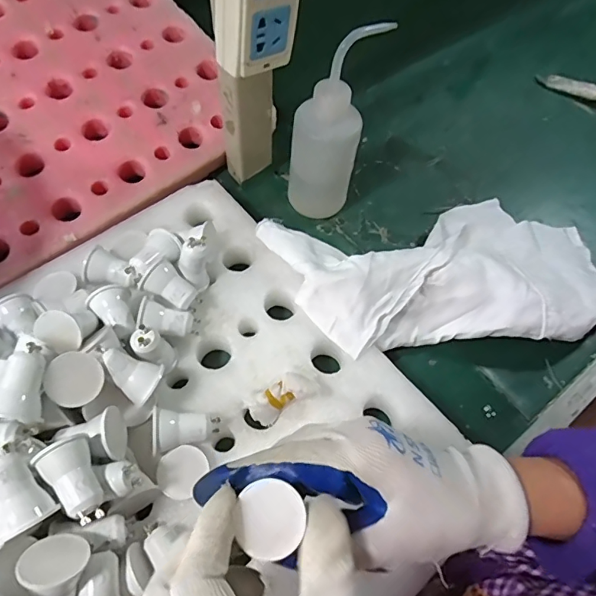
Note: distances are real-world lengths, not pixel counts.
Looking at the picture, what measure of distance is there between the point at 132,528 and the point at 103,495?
0.036m

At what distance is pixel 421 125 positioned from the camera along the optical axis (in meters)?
0.575

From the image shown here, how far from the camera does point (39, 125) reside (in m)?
0.459

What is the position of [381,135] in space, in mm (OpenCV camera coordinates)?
(98, -191, 554)

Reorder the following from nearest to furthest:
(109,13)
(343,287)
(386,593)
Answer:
1. (386,593)
2. (343,287)
3. (109,13)

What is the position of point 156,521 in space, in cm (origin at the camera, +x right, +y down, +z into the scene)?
(-9.4, 14.9, 31.3)

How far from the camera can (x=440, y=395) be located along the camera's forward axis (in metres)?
0.410

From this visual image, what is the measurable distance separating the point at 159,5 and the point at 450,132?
37.0cm

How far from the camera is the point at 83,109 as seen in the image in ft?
1.553

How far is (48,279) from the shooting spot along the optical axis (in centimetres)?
39.0

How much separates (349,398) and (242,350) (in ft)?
0.307

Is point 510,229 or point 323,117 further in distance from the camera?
point 510,229

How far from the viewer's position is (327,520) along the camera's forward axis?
0.219m

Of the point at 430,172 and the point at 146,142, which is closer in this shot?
the point at 146,142

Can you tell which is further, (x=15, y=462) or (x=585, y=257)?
(x=585, y=257)

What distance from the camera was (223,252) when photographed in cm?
42.5

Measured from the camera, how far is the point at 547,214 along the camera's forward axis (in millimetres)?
519

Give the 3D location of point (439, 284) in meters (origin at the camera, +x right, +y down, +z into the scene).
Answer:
(0.126, -0.012, 0.417)

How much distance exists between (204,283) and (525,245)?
327 mm

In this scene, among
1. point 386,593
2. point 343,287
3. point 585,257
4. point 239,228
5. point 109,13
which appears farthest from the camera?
point 109,13

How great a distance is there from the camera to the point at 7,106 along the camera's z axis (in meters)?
0.464

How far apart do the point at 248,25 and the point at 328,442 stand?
27.7 centimetres

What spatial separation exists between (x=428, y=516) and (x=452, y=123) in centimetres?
48.6
